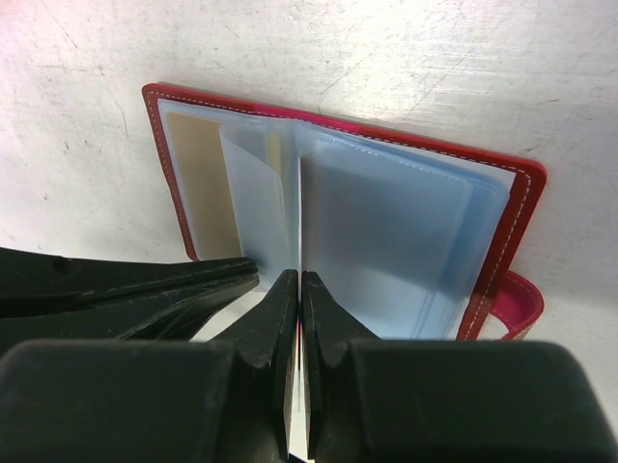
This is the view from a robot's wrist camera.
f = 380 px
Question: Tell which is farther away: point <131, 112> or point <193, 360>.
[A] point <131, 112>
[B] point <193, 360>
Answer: A

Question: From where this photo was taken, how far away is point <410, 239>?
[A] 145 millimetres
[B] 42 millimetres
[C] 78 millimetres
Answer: A

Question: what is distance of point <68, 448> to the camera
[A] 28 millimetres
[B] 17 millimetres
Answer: A

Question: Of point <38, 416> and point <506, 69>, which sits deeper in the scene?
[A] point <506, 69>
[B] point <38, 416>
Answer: A

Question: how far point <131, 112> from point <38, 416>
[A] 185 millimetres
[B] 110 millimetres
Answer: A

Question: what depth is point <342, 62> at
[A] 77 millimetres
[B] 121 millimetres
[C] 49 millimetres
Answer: B

